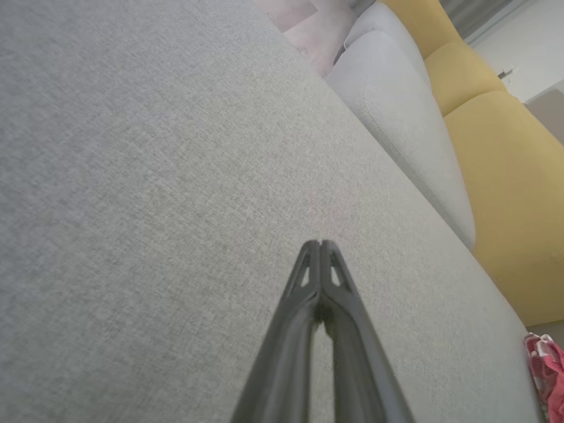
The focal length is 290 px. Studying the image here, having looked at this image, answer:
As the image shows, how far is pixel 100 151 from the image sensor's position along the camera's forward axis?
14.7cm

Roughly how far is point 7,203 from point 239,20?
27.5 cm

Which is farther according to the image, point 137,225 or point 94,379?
point 137,225

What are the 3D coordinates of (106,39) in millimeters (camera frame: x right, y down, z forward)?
(-102, -101, 180)

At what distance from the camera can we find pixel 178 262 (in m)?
0.145

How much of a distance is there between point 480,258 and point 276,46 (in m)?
0.805

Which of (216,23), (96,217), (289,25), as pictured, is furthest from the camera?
(289,25)

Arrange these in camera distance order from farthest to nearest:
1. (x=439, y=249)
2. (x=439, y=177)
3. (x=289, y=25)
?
(x=289, y=25), (x=439, y=177), (x=439, y=249)

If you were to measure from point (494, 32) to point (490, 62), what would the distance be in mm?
647

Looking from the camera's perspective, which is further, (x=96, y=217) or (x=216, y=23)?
(x=216, y=23)

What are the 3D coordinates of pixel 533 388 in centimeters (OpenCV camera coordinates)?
(39.1, 27.8, 37.7)

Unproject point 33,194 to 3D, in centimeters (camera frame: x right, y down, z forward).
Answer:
(-9.9, -0.7, 12.4)

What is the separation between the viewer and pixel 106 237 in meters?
0.133

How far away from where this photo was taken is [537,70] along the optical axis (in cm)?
164.5

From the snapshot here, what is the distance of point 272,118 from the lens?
0.244 meters

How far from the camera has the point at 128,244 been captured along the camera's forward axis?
5.36 inches

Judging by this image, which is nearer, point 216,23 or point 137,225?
point 137,225

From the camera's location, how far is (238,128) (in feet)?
0.696

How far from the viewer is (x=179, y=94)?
0.633 ft

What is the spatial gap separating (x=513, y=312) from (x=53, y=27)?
758 millimetres

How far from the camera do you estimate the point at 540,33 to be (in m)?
1.900

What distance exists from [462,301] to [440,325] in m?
0.087

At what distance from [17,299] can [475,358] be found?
37.8 cm
